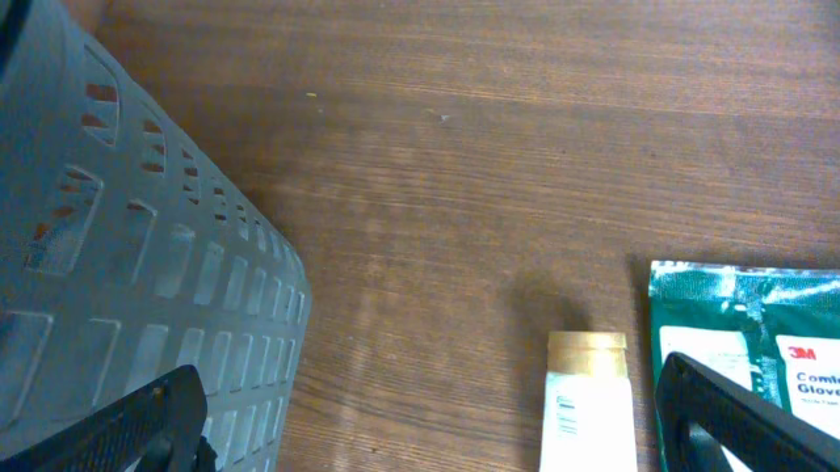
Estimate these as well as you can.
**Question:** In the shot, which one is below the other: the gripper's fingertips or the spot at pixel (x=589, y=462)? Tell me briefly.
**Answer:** The spot at pixel (x=589, y=462) appears below the gripper's fingertips in the shot.

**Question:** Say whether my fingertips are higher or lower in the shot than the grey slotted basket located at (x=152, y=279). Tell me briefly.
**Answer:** The fingertips are lower in the shot.

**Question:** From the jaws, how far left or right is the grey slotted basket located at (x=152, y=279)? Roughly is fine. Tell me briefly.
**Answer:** Around 9 cm to the left.

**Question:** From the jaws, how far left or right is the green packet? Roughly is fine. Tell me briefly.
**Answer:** Around 22 cm to the right.

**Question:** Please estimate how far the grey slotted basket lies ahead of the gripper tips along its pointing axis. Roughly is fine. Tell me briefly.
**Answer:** About 5 cm, forward only.

